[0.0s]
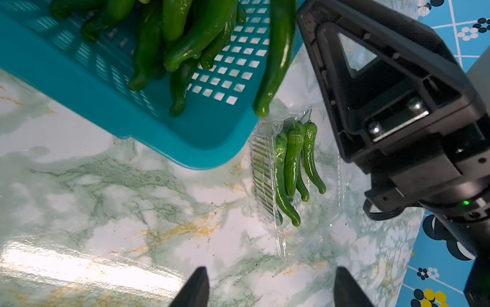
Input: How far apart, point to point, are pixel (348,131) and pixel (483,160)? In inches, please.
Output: Around 2.4 inches
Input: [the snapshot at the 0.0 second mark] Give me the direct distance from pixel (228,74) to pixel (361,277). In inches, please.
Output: Around 23.3 inches
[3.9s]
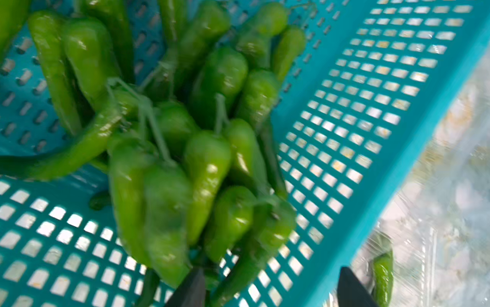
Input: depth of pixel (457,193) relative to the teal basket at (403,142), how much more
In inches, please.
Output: Around 7.7 inches
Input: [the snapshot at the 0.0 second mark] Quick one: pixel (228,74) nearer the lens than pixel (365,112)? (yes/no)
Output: No
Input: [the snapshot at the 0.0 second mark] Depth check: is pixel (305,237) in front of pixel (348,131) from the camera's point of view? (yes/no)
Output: No
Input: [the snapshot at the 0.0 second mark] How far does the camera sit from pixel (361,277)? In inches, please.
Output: Around 23.7 inches
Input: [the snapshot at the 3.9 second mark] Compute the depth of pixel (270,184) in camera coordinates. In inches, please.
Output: Around 6.9 inches
